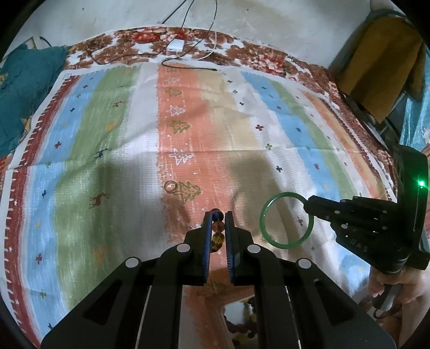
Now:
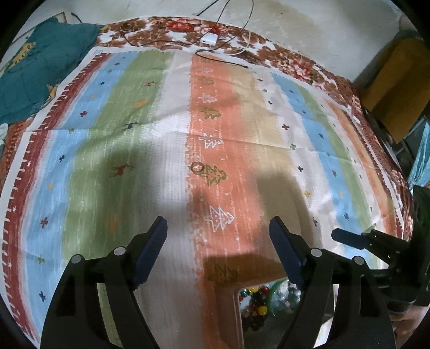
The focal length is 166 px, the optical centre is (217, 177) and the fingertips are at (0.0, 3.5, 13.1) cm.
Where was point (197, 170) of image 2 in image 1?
[171, 189]
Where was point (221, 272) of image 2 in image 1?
[207, 286]
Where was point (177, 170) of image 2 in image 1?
[151, 192]
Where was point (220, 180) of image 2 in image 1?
[194, 195]
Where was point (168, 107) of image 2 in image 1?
[136, 126]
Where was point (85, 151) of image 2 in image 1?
[64, 185]
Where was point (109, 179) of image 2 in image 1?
[89, 211]
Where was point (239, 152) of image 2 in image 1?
[211, 163]
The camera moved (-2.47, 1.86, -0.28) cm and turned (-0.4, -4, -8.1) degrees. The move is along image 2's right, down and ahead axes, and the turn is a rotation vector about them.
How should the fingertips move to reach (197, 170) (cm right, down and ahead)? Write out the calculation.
Same point in image 1: (171, 189)
Lens distortion: too large to triangulate
Depth ≈ 25.3 cm
Right of the camera = (x − centre x) × depth ÷ focal length = (197 − 217) × 25.3 ÷ 166 = -3.0 cm
Down from the camera = (y − centre y) × depth ÷ focal length = (170 − 177) × 25.3 ÷ 166 = -1.1 cm
From the fingertips = (right, down, depth) − fingertips = (-3.0, -1.1, 25.3) − (0.0, 3.5, 13.1) = (-3.0, -4.6, 12.2) cm
Between the fingers? no
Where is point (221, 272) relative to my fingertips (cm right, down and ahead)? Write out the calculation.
Same point in image 1: (207, 286)
Lens distortion: too large to triangulate
Depth ≈ 18.9 cm
Right of the camera ≈ 0.4 cm
Down from the camera ≈ 12.3 cm
From the fingertips = (right, down, depth) − fingertips = (0.4, 12.3, 18.9) − (0.0, 3.5, 13.1) = (0.4, 8.8, 5.8) cm
Between the fingers? no
